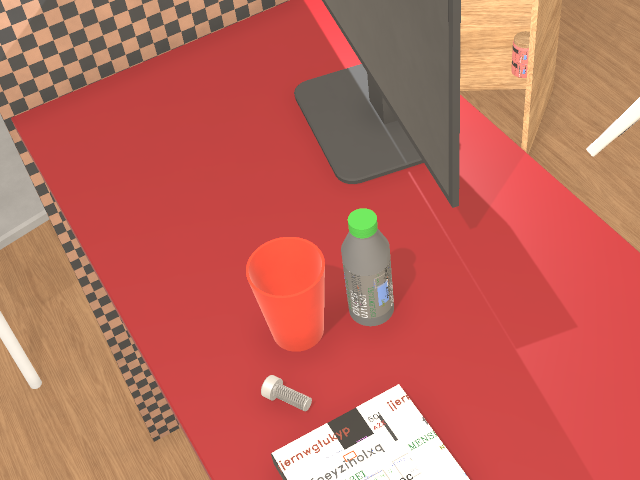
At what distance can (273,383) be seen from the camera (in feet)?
3.26

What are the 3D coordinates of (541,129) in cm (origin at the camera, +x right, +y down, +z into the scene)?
(60.8, -30.3, 259.2)

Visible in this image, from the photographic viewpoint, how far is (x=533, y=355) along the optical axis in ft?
3.33

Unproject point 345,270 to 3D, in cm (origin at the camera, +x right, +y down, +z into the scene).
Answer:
(2.7, 3.3, 101.0)

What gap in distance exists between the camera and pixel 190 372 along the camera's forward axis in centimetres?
104.5

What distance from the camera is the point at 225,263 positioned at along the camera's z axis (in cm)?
114.6

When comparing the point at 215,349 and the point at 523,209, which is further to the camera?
the point at 523,209

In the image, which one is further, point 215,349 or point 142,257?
point 142,257

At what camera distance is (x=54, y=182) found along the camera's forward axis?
4.179 feet

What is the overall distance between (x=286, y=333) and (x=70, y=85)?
599 millimetres

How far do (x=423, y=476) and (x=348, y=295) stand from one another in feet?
0.73

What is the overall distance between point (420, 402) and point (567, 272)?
0.791ft

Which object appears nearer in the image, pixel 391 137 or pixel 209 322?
pixel 209 322

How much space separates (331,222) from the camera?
117.3cm

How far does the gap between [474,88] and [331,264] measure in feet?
5.64

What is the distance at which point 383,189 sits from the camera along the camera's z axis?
1201 mm

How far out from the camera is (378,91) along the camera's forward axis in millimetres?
1241
